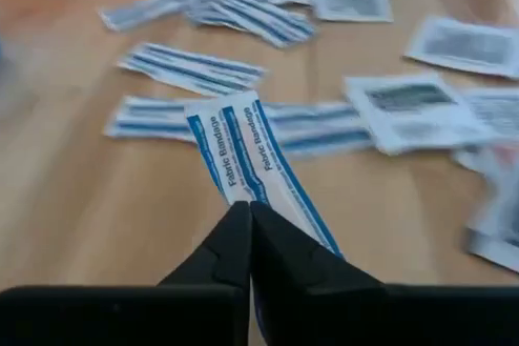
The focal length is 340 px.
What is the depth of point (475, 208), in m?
0.130
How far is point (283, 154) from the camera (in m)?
0.156
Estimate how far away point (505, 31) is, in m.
0.202
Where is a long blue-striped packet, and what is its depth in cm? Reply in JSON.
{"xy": [209, 76], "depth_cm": 20.2}
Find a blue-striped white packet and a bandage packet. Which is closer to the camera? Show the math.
Blue-striped white packet: pixel (249, 166), depth ≈ 15.2 cm
Bandage packet: pixel (456, 45), depth ≈ 19.7 cm
Depths: 15.2 < 19.7
Closer to the camera: blue-striped white packet
